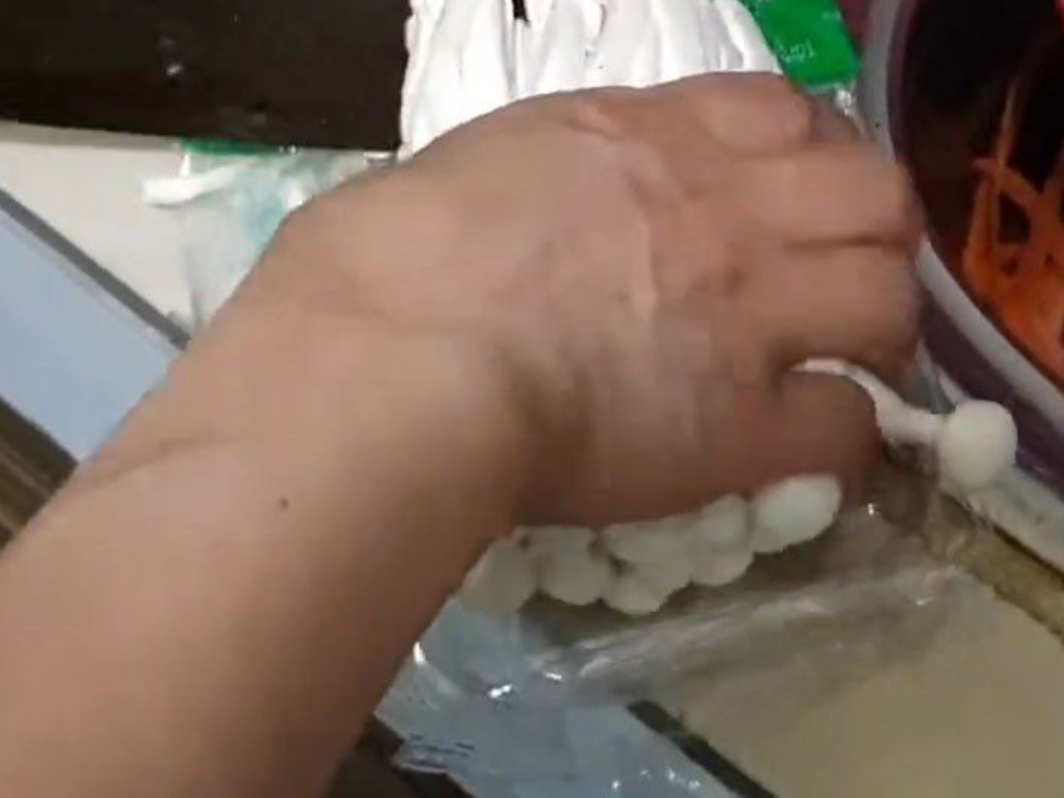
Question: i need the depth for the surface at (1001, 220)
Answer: It's about 68 cm away.

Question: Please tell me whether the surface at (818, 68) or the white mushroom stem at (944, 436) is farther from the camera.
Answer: The surface at (818, 68) is the more distant one.

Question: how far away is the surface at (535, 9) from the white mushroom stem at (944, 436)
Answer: They're about 12 cm apart.

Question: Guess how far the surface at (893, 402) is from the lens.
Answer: Somewhere near 51 cm.

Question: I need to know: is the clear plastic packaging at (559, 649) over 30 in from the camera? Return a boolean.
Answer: false

